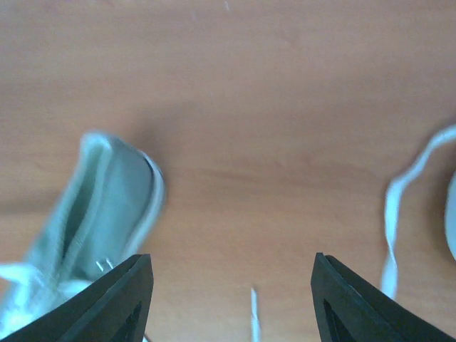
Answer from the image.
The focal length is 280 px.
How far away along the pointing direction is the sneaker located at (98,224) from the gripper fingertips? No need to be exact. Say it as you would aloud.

seventy-five millimetres

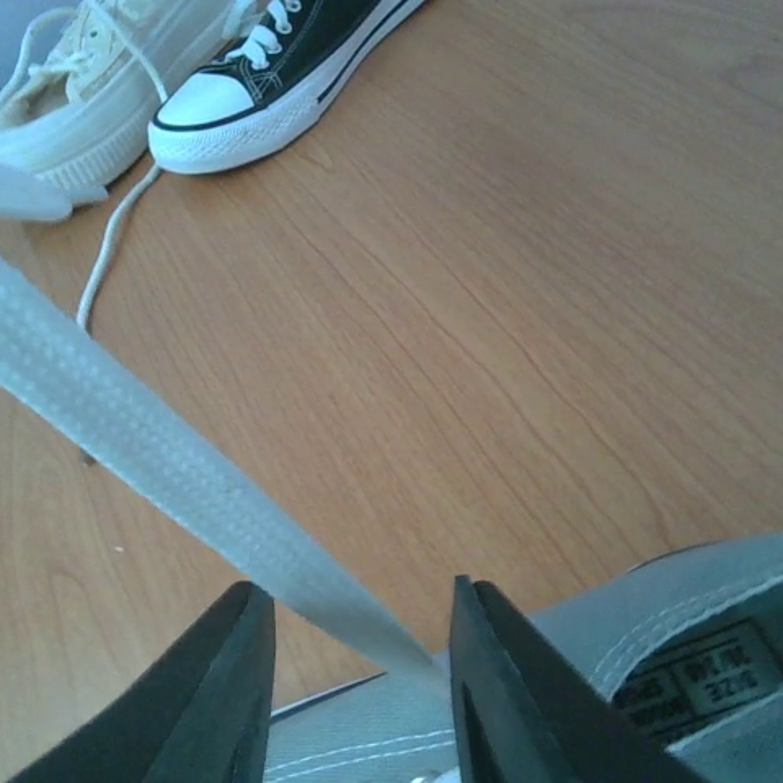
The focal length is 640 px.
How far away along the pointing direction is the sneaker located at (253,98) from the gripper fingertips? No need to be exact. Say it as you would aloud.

three hundred eight millimetres

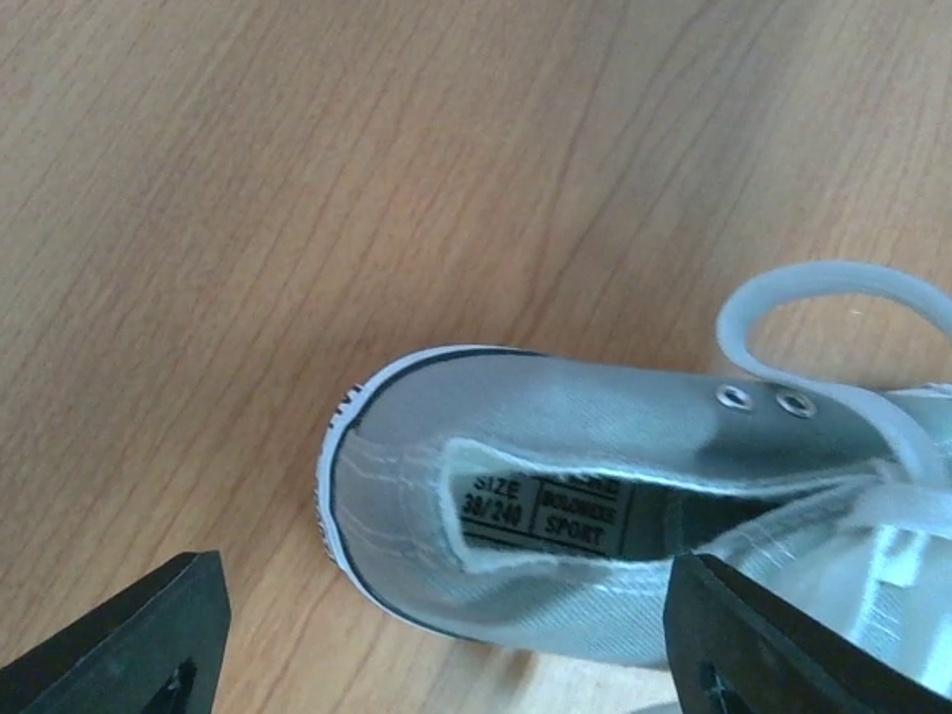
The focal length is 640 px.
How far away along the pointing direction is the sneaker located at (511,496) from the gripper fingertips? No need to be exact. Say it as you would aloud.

fifty millimetres

